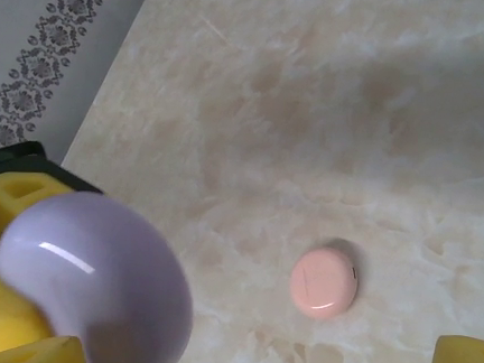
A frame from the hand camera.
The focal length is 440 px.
In the real scene, the lilac case at (100,288) and the pink case at (324,280) are separated by 22.9 centimeters, point to point.
From the image, the width of the pink case at (324,280) is estimated at 4.8 centimeters.
The z-distance from the camera to the pink case at (324,280) is 29.9 centimeters.
In camera coordinates, the lilac case at (100,288) has a depth of 8.7 centimeters.
